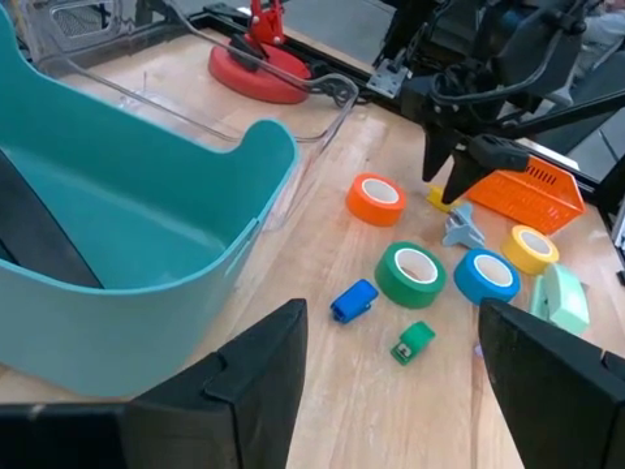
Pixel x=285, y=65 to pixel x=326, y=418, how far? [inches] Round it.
19 inches
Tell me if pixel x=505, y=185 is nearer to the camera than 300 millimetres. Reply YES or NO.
NO
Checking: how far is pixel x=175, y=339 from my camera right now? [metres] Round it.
0.21 metres
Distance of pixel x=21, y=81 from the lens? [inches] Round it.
13 inches
